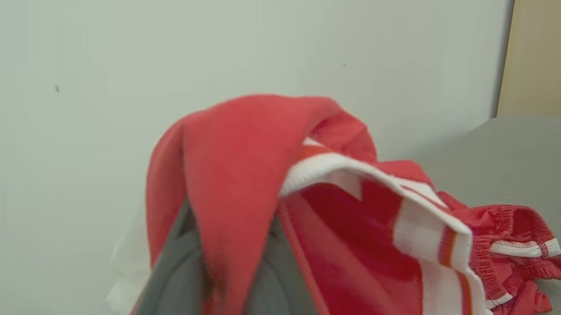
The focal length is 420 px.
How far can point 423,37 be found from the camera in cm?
106.6

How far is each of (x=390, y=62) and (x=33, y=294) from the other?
842mm

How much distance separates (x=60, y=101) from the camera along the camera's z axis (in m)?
0.464

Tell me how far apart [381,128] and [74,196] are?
0.728m

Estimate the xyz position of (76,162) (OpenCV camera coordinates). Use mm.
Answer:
(-257, 7, 495)

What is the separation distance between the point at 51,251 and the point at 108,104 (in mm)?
206

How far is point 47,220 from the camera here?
1.583ft

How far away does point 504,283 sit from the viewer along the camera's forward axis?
480 millimetres

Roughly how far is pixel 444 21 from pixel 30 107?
1025mm

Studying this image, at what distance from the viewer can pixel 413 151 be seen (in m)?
1.181

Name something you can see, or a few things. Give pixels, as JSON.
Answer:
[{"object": "cloth", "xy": [254, 152]}]

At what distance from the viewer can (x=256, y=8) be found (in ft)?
2.148

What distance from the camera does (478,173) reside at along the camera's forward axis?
0.813 metres

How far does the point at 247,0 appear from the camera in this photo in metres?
0.637

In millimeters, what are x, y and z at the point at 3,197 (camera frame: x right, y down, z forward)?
(-320, 47, 437)
